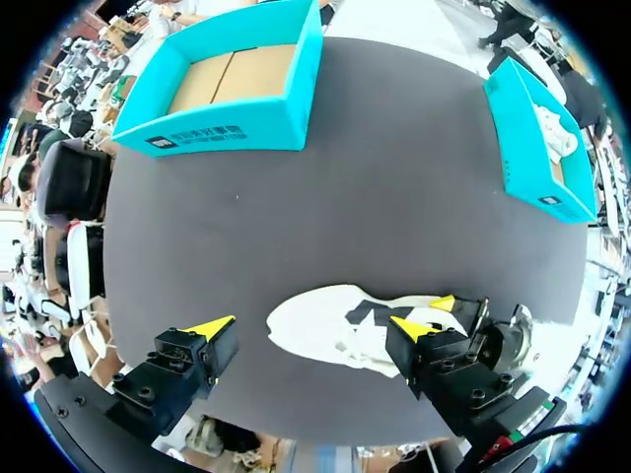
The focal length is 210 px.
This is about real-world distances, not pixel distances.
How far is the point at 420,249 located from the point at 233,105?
33.3 centimetres

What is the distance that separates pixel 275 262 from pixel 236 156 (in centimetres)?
20.1

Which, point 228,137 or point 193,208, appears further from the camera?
point 193,208

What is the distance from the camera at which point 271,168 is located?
0.33 meters

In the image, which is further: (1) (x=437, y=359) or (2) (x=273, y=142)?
(2) (x=273, y=142)

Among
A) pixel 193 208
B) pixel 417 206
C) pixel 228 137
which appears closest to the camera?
pixel 228 137

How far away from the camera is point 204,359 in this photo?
0.07 metres

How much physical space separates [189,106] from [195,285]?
39.1cm

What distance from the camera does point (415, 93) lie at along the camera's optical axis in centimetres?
29.4

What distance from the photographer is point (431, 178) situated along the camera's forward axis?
299 millimetres

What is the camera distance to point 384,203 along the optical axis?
30.9 cm

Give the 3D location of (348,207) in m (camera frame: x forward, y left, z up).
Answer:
(0.315, -0.054, 0.052)

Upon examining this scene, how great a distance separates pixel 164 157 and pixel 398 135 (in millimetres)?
480

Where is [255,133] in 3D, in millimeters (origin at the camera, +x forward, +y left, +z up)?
(262, 82, 155)

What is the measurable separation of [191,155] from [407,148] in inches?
15.93

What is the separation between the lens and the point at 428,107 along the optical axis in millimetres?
293

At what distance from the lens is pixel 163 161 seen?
34.9 centimetres

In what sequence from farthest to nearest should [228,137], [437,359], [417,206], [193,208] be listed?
[193,208]
[417,206]
[228,137]
[437,359]

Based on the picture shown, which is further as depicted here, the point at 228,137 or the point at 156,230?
the point at 156,230

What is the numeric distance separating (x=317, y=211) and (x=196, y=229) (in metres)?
0.23

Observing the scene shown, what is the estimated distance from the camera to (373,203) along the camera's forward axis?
0.31m

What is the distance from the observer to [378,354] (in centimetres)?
22.8

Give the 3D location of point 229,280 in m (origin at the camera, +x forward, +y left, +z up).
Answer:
(0.338, 0.146, -0.067)
